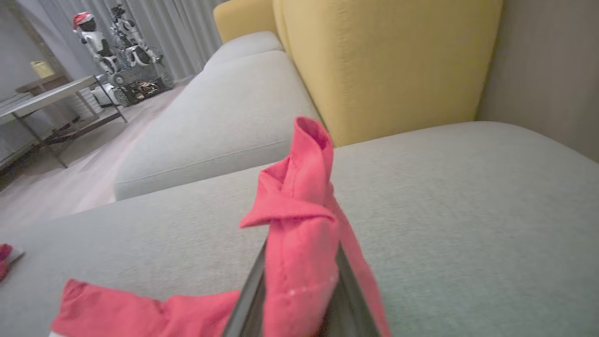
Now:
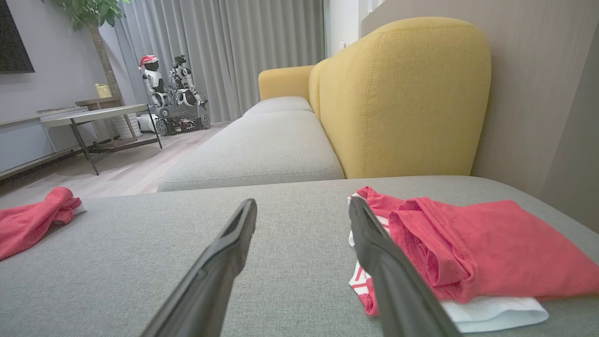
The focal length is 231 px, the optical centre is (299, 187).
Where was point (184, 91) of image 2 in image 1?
[134, 49]
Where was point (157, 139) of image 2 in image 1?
[118, 114]
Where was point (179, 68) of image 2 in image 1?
[120, 22]
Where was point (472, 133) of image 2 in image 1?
[481, 62]
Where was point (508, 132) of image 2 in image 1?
[527, 56]
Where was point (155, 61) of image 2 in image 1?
[90, 18]
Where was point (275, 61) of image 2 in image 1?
out of view
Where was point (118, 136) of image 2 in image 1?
[78, 118]
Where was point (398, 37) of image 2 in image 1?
out of view
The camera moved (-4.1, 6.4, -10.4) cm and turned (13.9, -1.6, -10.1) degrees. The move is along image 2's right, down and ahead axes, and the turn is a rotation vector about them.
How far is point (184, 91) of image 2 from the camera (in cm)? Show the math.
Match in image 1: (134, 49)
Lens distortion: small
With the camera's turn undone = (134, 49) rotated by (-13.9, 1.6, 10.1) degrees = (180, 96)
Shift in y = 96 - 91 = 5 px, too small to triangulate
Depth by eye ~ 314.4 cm
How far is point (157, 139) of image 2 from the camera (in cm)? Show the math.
Match in image 1: (118, 114)
Lens distortion: small
With the camera's turn undone = (118, 114) rotated by (-13.9, 1.6, 10.1) degrees = (148, 146)
Shift in x = 148 - 157 = -9 px, too small to triangulate
Depth by eye ~ 238.4 cm
